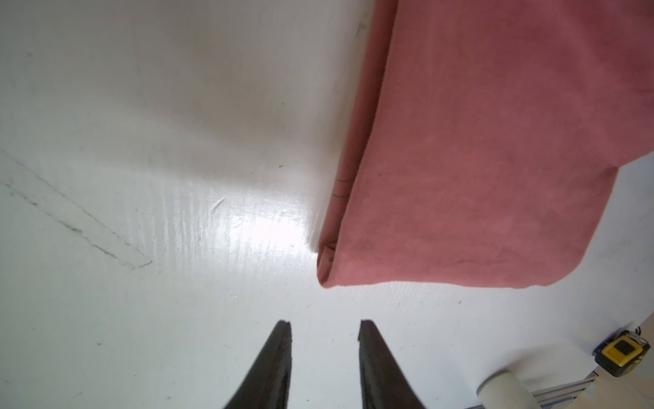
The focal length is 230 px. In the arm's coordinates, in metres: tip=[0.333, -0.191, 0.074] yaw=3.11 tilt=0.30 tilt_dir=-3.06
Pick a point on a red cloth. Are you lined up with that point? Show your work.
Red cloth: pixel (507, 124)
Spot straight below the gripper: (295, 245)
Offset right in the image ≈ 0.124 m
Offset up in the image ≈ 0.070 m
Image right, in the arm's axes = (cos(yaw), sin(yaw)) = (cos(3.11), sin(3.11)) = (-1.000, 0.032)
Image up, in the arm's axes = (-sin(yaw), cos(yaw)) = (-0.032, -1.000)
Move = offset right × image right + offset up × image up = 0.124 × (-1.000, 0.032) + 0.070 × (-0.032, -1.000) = (-0.126, -0.066) m
Goal = tip + move = (0.333, -0.191) + (-0.126, -0.066) = (0.207, -0.257) m
Distance to move = √((-0.126)² + (-0.066)²) = 0.142 m
Lined up (within 0.02 m)? 0.142 ≥ 0.02, so no
